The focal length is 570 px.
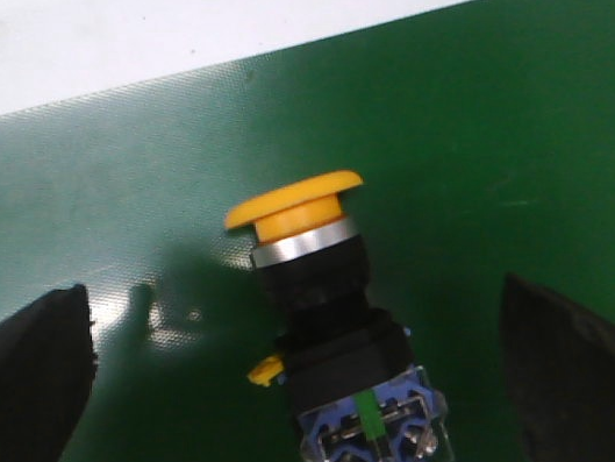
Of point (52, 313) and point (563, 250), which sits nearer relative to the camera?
point (52, 313)

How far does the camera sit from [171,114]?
0.172 metres

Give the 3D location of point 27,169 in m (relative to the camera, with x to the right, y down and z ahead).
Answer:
(-0.082, -0.018, 0.165)

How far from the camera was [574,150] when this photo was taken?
0.616 feet

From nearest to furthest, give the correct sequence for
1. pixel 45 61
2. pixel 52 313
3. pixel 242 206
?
pixel 52 313 → pixel 242 206 → pixel 45 61

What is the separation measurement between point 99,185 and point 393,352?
3.80 inches

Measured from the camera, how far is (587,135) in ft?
0.619

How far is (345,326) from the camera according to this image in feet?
0.474

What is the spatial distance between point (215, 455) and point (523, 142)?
134 millimetres

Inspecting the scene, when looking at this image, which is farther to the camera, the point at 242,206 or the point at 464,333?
the point at 464,333

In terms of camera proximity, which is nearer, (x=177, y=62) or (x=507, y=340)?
(x=507, y=340)

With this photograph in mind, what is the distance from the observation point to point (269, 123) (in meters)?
0.176

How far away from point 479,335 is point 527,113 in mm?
73

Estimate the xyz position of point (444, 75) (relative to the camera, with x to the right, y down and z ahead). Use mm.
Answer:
(45, -51, 185)

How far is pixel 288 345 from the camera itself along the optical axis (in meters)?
0.149

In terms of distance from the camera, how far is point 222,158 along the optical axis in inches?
6.79

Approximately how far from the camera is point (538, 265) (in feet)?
0.602

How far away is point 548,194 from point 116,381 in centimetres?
14.4

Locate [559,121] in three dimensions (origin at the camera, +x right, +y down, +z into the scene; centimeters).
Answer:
(8.3, -3.6, 18.8)

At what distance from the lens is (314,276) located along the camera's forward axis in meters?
0.142

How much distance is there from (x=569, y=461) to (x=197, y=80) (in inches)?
5.42

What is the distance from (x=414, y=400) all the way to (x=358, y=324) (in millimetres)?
23

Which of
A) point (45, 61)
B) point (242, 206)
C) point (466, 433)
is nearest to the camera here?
point (242, 206)
